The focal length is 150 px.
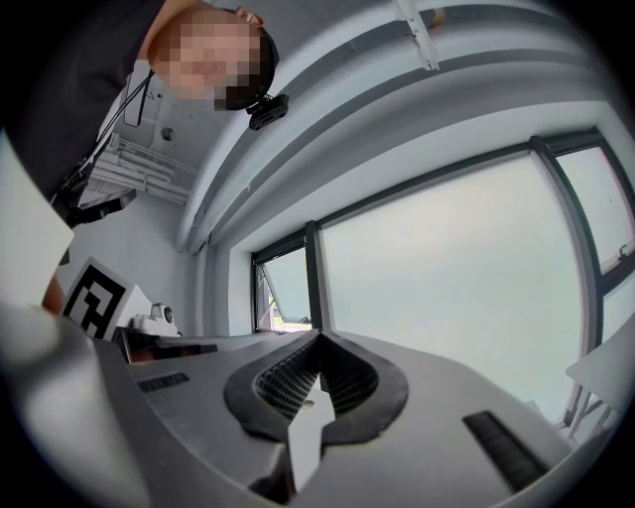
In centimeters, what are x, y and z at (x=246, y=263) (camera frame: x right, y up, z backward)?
(-79.7, -10.0, -154.2)

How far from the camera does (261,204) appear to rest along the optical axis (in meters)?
1.130

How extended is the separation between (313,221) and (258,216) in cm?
44.0

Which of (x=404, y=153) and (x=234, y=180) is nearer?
(x=404, y=153)

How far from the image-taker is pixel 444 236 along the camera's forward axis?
645mm

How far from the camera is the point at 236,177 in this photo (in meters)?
0.816

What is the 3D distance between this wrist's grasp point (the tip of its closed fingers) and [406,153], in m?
0.779

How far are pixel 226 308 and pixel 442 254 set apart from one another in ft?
5.802

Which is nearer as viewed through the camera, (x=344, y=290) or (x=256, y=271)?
(x=344, y=290)

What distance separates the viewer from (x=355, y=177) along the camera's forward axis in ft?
2.283

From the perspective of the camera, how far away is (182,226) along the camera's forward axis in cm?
124.7

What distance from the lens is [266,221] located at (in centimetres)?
103.6

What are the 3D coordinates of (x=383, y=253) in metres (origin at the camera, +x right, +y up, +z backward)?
(0.369, 0.004, -0.836)

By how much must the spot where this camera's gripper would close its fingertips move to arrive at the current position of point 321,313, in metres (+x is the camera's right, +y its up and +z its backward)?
(0.021, -0.321, -0.813)

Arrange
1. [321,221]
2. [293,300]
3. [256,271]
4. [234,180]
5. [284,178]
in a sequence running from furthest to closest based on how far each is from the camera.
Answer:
[256,271] > [293,300] > [321,221] > [284,178] > [234,180]

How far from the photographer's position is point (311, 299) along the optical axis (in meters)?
0.990

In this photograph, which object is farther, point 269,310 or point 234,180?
point 269,310

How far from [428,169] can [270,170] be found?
943 mm

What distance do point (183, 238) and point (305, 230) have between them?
1524 mm

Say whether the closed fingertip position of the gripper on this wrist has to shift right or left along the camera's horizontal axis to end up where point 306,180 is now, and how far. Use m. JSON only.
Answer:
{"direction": "left", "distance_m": 0.074}

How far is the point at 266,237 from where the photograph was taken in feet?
4.210

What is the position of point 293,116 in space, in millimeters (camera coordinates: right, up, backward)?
(-119, 617, -530)

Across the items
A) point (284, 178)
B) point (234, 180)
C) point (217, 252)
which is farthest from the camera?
point (217, 252)

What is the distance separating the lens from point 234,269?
142.5cm

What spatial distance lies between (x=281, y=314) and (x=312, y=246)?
92.6 cm

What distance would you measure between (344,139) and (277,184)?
541 mm

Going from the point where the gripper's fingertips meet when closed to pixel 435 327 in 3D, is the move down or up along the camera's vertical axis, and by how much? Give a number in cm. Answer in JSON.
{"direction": "down", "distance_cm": 31.7}
